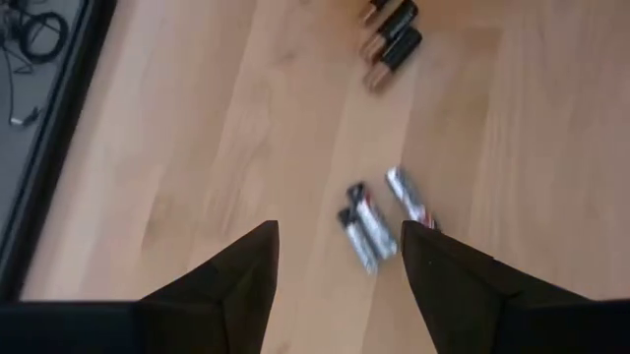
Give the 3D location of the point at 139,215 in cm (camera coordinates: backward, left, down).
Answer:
(-25.7, 14.4, 2.8)

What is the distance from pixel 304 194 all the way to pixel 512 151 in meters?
0.13

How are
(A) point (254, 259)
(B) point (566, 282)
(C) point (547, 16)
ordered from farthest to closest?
(C) point (547, 16)
(B) point (566, 282)
(A) point (254, 259)

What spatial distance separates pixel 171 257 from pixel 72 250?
0.10 meters

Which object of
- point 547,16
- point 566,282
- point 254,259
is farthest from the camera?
point 547,16

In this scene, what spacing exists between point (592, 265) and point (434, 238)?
0.472 ft

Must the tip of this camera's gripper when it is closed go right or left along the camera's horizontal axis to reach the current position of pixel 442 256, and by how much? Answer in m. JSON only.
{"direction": "right", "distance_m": 0.021}

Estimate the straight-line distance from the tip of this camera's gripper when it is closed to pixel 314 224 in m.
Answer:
0.11

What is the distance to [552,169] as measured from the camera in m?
0.18

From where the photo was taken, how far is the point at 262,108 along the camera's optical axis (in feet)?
0.80

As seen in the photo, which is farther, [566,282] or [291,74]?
[291,74]

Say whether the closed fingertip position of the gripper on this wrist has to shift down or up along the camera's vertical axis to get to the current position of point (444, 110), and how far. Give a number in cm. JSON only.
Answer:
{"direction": "up", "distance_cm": 6.5}

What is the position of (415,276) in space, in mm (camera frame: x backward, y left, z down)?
(-96, -30, 29)

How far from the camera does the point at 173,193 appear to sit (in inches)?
9.91

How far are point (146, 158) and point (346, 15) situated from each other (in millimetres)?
198

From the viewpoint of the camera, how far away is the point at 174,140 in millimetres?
261

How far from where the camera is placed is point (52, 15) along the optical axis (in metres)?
0.33

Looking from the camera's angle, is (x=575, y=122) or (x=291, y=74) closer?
(x=575, y=122)

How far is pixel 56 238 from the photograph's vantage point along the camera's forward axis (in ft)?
0.91

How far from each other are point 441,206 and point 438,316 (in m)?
0.12

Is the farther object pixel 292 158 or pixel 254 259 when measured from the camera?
pixel 292 158

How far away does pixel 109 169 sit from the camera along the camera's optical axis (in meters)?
0.27

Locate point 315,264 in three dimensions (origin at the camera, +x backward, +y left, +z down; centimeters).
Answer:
(-21.1, 0.1, 5.5)

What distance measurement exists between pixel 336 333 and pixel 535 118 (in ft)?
0.59

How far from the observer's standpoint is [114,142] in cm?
27.8

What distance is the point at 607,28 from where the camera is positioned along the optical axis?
19.1 centimetres

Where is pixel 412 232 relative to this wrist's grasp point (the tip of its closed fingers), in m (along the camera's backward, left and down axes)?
(0.012, -0.019, -0.003)
